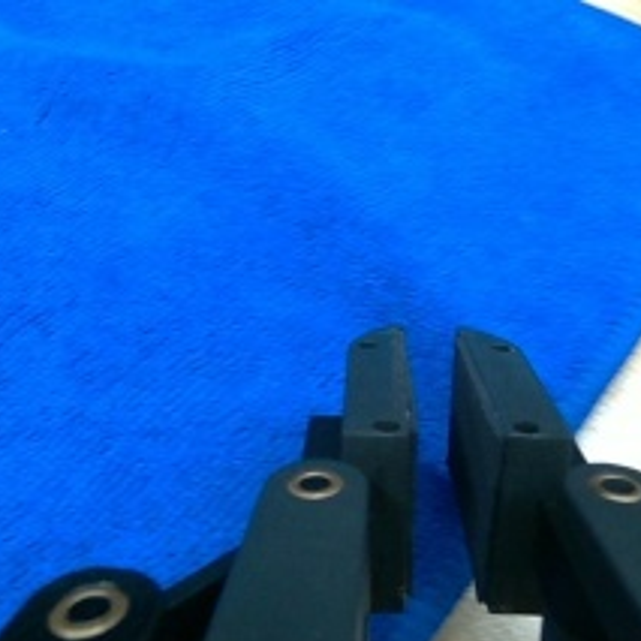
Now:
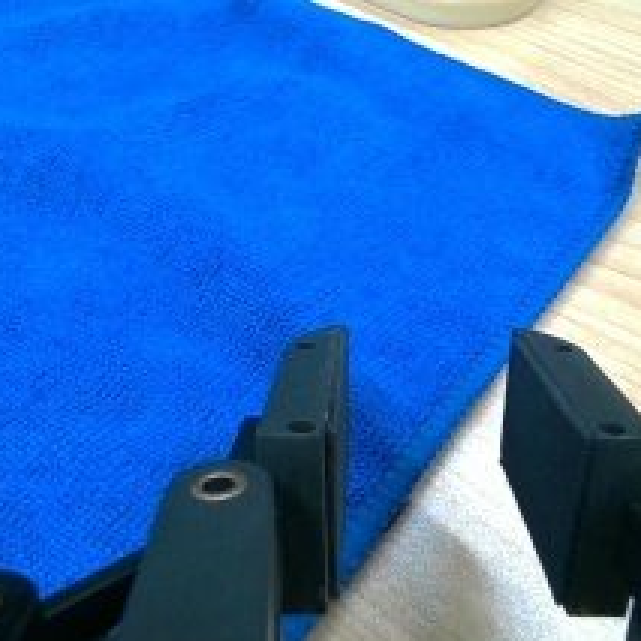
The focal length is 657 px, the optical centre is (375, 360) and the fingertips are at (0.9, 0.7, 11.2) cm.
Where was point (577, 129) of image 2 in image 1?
out of view
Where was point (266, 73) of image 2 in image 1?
[366, 7]
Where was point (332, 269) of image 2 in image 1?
[451, 225]
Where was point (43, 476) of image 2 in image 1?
[157, 440]
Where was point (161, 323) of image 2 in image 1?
[270, 278]
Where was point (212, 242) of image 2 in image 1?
[323, 191]
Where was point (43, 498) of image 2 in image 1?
[158, 462]
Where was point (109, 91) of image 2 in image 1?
[199, 24]
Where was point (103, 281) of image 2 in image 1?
[205, 230]
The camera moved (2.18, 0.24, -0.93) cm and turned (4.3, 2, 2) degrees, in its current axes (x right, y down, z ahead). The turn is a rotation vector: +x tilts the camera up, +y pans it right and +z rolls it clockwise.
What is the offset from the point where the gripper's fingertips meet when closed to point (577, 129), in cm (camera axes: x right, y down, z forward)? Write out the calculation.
Same point in image 1: out of view, so can't triangulate
Depth by eye: about 19.5 cm
Right of the camera = (x - centre x) * depth / focal length = (577 - 375) * 19.5 / 657 = 6.0 cm
Down from the camera = (y - centre y) * depth / focal length = (129 - 360) * 19.5 / 657 = -6.9 cm
Offset = (right, down, depth) - fingertips = (6.0, -6.9, 19.5) - (0.9, 0.7, 11.2) = (5.1, -7.6, 8.3) cm
Between the fingers? no
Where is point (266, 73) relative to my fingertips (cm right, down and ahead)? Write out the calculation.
Same point in image 1: (366, 7)
Lens distortion: small
Corrected for the turn = (366, 7) rotated by (-4.3, -2, -2) degrees = (333, 69)
Disparity in x = 333 - 266 = 67 px
Pixels from centre = 333 - 375 = -42 px
Depth = (focal length * move right - pixels from centre * move ahead) / disparity = (657 * 2.18 - (-42) * (-0.93)) / 67 = (1432.26 - 39.06) / 67 = 1393.2 / 67 = 20.8 cm
Right of the camera = (x - centre x) * depth / focal length = (266 - 375) * 20.8 / 657 = -3.5 cm
Down from the camera = (y - centre y) * depth / focal length = (73 - 360) * 20.8 / 657 = -9.1 cm
Offset = (right, down, depth) - fingertips = (-3.5, -9.1, 20.8) - (0.9, 0.7, 11.2) = (-4.4, -9.8, 9.6) cm
Between the fingers? no
